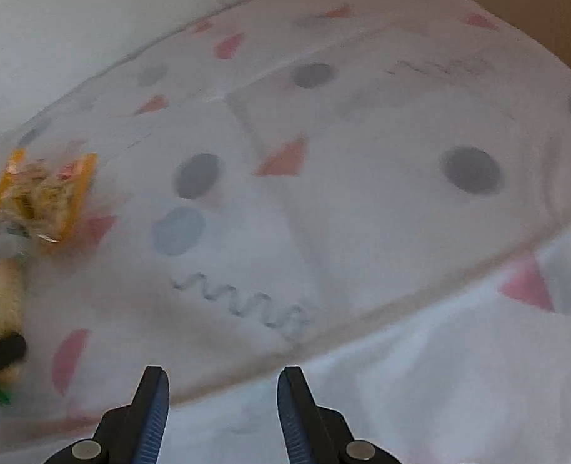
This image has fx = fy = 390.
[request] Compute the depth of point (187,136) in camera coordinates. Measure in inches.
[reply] around 9.3 in
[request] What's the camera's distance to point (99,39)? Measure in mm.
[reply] around 329 mm
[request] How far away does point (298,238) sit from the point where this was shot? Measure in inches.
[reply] around 7.0 in
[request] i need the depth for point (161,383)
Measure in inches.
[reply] around 4.2 in
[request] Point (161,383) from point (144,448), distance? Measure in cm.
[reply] around 2.9 cm
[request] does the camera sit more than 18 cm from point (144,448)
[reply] no
